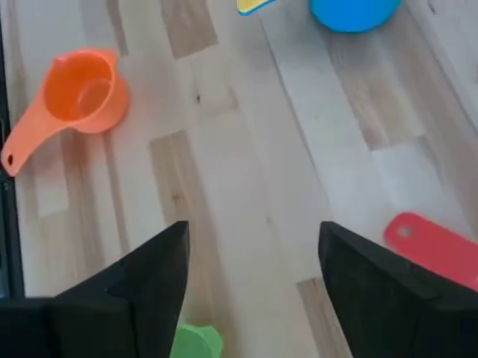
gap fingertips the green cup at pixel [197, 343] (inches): 6.3
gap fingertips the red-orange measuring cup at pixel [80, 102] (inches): 10.6
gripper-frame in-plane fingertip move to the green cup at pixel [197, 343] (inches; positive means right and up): [-1.2, -5.3]
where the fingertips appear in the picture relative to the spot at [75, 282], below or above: above
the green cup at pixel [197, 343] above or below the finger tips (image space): below
